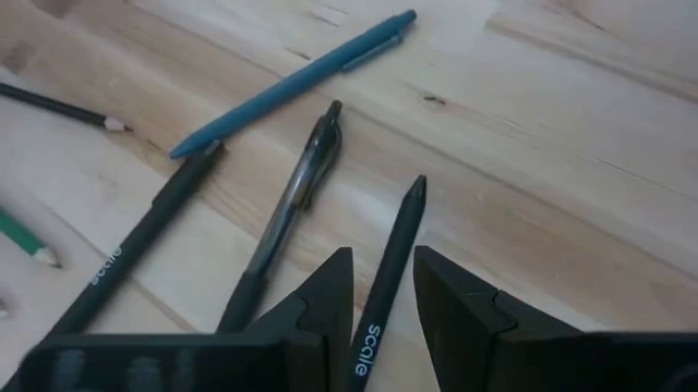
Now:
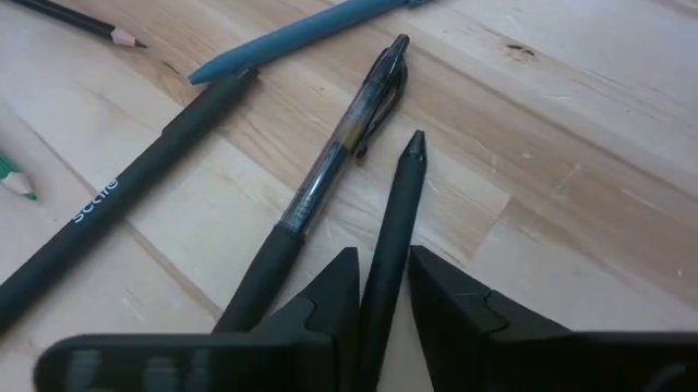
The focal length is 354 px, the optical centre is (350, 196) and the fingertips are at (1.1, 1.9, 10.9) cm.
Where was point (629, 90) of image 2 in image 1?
[522, 128]
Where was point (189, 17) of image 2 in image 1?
[166, 99]
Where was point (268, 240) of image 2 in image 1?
[240, 283]
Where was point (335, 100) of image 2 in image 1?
[286, 161]
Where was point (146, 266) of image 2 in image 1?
[150, 312]
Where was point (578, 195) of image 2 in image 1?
[481, 221]
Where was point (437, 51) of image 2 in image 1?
[367, 109]
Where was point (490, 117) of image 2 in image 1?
[411, 162]
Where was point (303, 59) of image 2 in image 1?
[260, 127]
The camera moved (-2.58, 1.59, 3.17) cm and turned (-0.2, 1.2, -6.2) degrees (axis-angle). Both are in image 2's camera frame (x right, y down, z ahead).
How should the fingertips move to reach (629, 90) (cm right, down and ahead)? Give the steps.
In image 1: (522, 128)
Lens distortion: small
Without the rotation = (522, 128) rotated by (0.2, -1.2, 6.2) degrees = (519, 146)
Disparity in x = 519 - 629 = -110 px
Pixels from centre = 519 - 350 = 169 px
Depth = (focal length * move right - pixels from centre * move ahead) / disparity = (354 * (-2.58) - 169 * 3.17) / (-110) = (-913.32 - 535.73) / (-110) = -1449.05 / (-110) = 13.2 cm
Right of the camera = (x - centre x) * depth / focal length = (629 - 350) * 13.2 / 354 = 10.4 cm
Down from the camera = (y - centre y) * depth / focal length = (90 - 196) * 13.2 / 354 = -4.0 cm
From the fingertips = (right, down, depth) - fingertips = (10.4, -4.0, 13.2) - (1.1, 1.9, 10.9) = (9.3, -5.9, 2.3) cm
If I closed now, would that point be between the fingertips? no
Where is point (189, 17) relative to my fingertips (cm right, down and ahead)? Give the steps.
In image 1: (166, 99)
Lens distortion: small
Without the rotation = (166, 99) rotated by (0.2, -1.2, 6.2) degrees = (168, 77)
Disparity in y = 77 - 17 = 60 px
Pixels from centre = 77 - 196 = -119 px
Depth = (focal length * move down - pixels from centre * move ahead) / disparity = (354 * 1.59 - (-119) * 3.17) / 60 = (562.86 - (-377.23)) / 60 = 940.09 / 60 = 15.7 cm
Right of the camera ≈ -7.3 cm
Down from the camera ≈ -8.0 cm
From the fingertips = (right, down, depth) - fingertips = (-7.3, -8.0, 15.7) - (1.1, 1.9, 10.9) = (-8.4, -9.9, 4.8) cm
If I closed now, would that point be between the fingertips? no
